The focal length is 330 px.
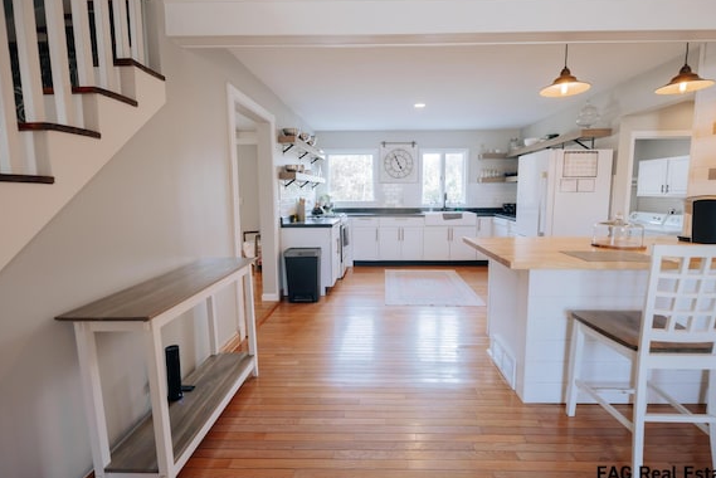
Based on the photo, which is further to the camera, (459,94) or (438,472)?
(459,94)

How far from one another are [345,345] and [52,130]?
222cm

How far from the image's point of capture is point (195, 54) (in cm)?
215

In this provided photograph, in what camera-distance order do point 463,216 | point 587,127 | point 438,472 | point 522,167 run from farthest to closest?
1. point 463,216
2. point 522,167
3. point 587,127
4. point 438,472

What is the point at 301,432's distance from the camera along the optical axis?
70.4 inches

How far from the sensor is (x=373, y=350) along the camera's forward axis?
8.68ft

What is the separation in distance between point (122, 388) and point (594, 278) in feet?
8.42

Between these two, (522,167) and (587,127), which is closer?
(587,127)

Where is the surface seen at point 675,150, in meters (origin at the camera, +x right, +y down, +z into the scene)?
(4.48, -1.25, 4.34)

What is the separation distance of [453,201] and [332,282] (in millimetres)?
3057

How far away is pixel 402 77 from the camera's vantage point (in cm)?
313

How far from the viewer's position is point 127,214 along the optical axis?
5.33ft

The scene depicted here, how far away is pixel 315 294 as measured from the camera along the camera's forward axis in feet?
12.6

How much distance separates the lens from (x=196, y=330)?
2263mm

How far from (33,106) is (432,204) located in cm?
549

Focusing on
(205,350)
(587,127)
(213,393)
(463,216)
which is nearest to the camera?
(213,393)

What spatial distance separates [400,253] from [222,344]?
3488mm

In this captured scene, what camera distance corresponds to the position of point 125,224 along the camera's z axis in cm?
161

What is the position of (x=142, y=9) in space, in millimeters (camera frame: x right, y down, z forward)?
(-1171, -1261, 1833)

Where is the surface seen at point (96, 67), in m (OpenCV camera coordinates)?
(-1.21, -0.80, 1.58)

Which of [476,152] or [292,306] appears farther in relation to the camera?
[476,152]

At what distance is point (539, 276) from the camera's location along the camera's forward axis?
72.6 inches

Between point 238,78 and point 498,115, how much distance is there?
3618 millimetres
